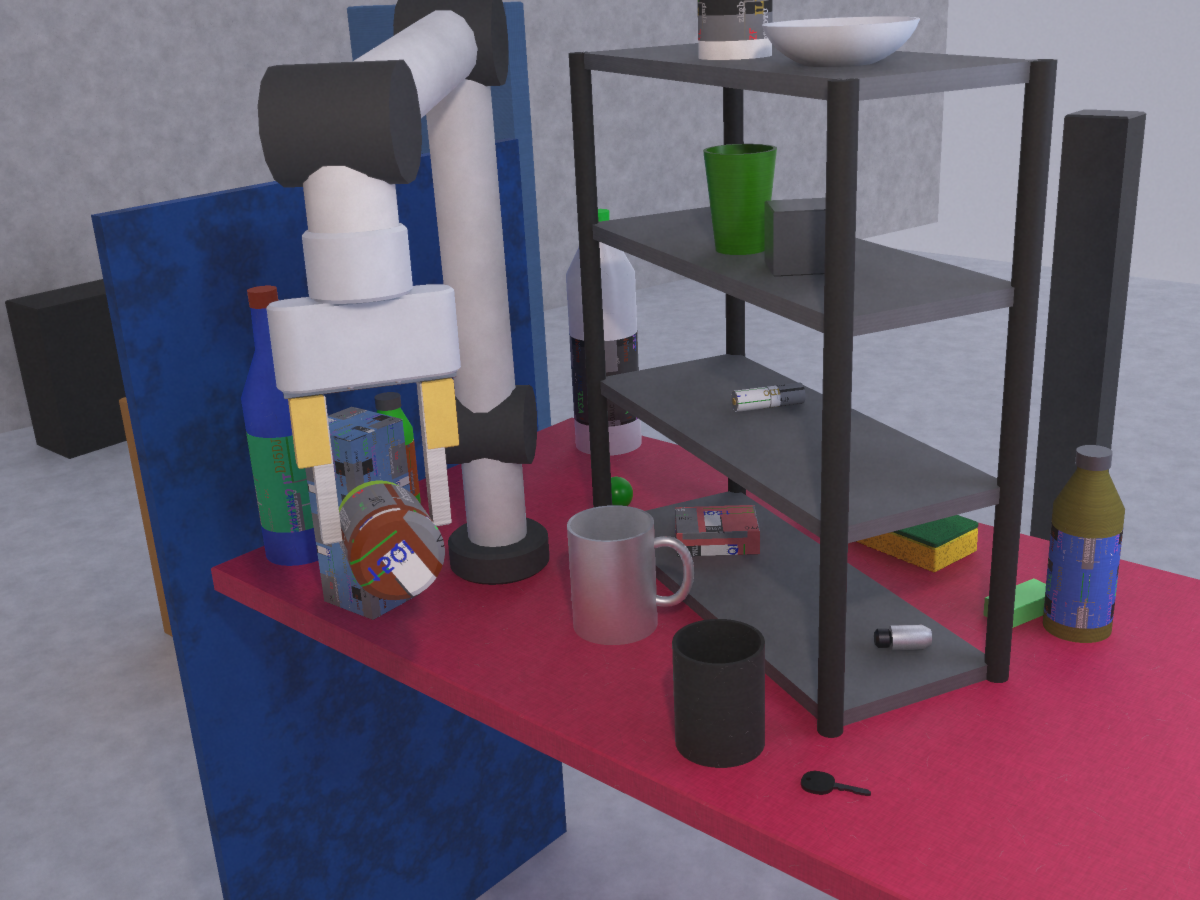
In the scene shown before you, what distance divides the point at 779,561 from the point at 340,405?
1.984 ft

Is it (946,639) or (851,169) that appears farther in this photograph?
(946,639)

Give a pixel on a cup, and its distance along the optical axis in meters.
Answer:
(739,195), 1.105 meters

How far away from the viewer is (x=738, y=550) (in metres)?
1.322

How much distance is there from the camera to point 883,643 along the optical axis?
1122mm

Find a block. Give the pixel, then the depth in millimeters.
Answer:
[795, 236], 1036 millimeters

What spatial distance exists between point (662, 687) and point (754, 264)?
0.380 metres

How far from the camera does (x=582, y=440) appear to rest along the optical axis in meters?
1.658

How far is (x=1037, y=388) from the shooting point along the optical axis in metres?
4.102

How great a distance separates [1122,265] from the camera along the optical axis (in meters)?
2.371

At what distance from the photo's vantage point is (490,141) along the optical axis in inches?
46.59

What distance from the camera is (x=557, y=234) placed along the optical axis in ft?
17.242

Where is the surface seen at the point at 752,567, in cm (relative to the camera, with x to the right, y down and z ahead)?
(15.6, 12.0, 129.6)

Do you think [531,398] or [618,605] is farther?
[531,398]

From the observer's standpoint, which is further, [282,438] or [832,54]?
[282,438]

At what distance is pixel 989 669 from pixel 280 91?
745 millimetres

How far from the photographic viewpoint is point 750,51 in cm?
106.5

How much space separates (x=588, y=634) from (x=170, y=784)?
142.0 cm

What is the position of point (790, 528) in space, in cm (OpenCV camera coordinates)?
(20.8, 8.6, 137.9)
